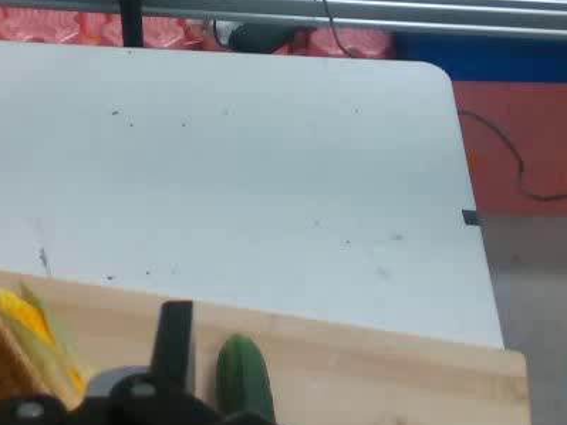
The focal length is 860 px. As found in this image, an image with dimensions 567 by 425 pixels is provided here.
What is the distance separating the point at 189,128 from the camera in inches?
31.62

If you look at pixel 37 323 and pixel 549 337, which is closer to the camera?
pixel 37 323

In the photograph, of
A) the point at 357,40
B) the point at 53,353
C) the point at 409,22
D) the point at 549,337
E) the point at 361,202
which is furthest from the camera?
the point at 549,337

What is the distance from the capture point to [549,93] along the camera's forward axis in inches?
62.39

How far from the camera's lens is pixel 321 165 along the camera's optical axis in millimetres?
790

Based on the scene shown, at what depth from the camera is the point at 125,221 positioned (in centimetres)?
73.0

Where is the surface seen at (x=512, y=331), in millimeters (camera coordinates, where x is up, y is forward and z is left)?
(-229, 1705, -439)

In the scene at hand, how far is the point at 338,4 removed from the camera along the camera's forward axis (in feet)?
3.269

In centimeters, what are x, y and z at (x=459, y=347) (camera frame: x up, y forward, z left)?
(-10.2, 67.0, -13.3)

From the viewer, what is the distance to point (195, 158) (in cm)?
78.1

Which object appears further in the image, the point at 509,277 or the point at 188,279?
the point at 509,277

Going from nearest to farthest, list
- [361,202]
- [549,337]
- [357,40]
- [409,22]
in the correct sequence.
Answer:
[361,202]
[409,22]
[357,40]
[549,337]

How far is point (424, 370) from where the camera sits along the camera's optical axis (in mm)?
655

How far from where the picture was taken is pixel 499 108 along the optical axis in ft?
5.287

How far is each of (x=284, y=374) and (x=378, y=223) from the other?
177 millimetres

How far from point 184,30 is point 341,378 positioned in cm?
80.8

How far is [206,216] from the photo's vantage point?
74.2 cm

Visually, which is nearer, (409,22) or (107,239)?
(107,239)

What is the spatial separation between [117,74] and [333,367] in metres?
0.374

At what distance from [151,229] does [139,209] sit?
0.078 feet

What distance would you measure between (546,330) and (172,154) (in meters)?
1.145

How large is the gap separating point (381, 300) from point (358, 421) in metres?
0.116

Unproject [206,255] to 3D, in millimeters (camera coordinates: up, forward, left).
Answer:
(-36, 717, 64)
